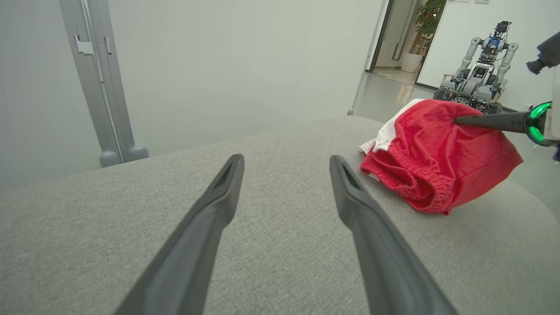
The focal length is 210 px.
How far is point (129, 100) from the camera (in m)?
0.506
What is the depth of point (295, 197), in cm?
26.3
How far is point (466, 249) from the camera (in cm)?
23.4
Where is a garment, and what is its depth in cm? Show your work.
Location: (432, 158)
Opposite edges: (397, 112), (474, 198)
Apparent span = √((474 − 397)² + (198 − 112)²) = 115 px
Physical span ≈ 15.3 cm
Distance from the camera = focal length × physical span / apparent span = 210 × 15.3 / 115 = 27.9 cm
